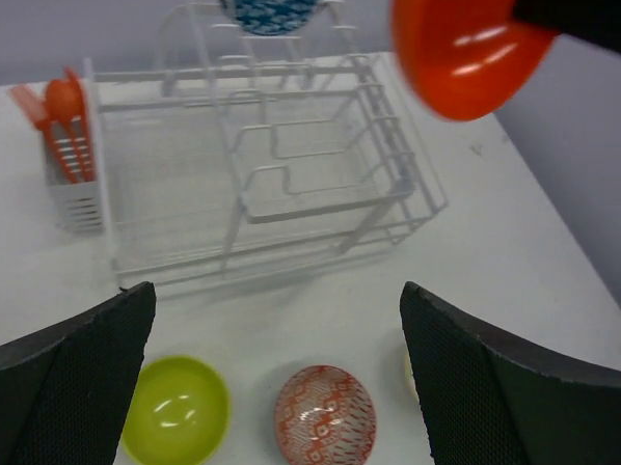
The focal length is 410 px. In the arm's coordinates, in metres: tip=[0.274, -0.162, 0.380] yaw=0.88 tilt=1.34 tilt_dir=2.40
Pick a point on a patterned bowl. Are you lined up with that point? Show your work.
Patterned bowl: at (324, 409)
Where the gripper would land if it went straight down: (209, 408)
Gap right in the picture ≈ 0.135 m
Gap up in the picture ≈ 0.003 m
Picture right, in the arm's axes = (cos(yaw), sin(yaw)) = (cos(0.88), sin(0.88)) = (0.637, 0.771)
Picture up, in the arm's axes = (-sin(yaw), cos(yaw)) = (-0.771, 0.637)
Move = gap right · picture right + gap up · picture up = 0.135 · (0.637, 0.771) + 0.003 · (-0.771, 0.637) = (0.084, 0.106) m
Target = tip + move = (0.274, -0.162) + (0.084, 0.106) = (0.358, -0.056) m
Length of the move = √(0.084² + 0.106²) = 0.135 m
Lined up (within 0.02 m)? 0.135 ≥ 0.02, so no
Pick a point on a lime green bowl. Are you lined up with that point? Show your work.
Lime green bowl: at (179, 414)
Where the gripper would land if it went straight down: (209, 408)
Gap right in the picture ≈ -0.032 m
Gap up in the picture ≈ -0.007 m
Picture right, in the arm's axes = (cos(yaw), sin(yaw)) = (cos(0.88), sin(0.88)) = (0.637, 0.771)
Picture up, in the arm's axes = (-sin(yaw), cos(yaw)) = (-0.771, 0.637)
Move = gap right · picture right + gap up · picture up = -0.032 · (0.637, 0.771) + (-0.007) · (-0.771, 0.637) = (-0.015, -0.029) m
Target = tip + move = (0.274, -0.162) + (-0.015, -0.029) = (0.259, -0.191) m
Length of the move = √((-0.015)² + (-0.029)²) = 0.033 m
Lined up (within 0.02 m)? 0.033 ≥ 0.02, so no
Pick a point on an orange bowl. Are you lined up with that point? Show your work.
Orange bowl: at (465, 56)
Where the gripper would land if it went straight down: (209, 408)
Gap right in the picture ≈ 0.107 m
Gap up in the picture ≈ 0.157 m
Picture right, in the arm's axes = (cos(yaw), sin(yaw)) = (cos(0.88), sin(0.88)) = (0.637, 0.771)
Picture up, in the arm's axes = (-sin(yaw), cos(yaw)) = (-0.771, 0.637)
Move = gap right · picture right + gap up · picture up = 0.107 · (0.637, 0.771) + 0.157 · (-0.771, 0.637) = (-0.053, 0.183) m
Target = tip + move = (0.274, -0.162) + (-0.053, 0.183) = (0.221, 0.021) m
Length of the move = √((-0.053)² + 0.183²) = 0.191 m
Lined up (within 0.02 m)? 0.191 ≥ 0.02, so no
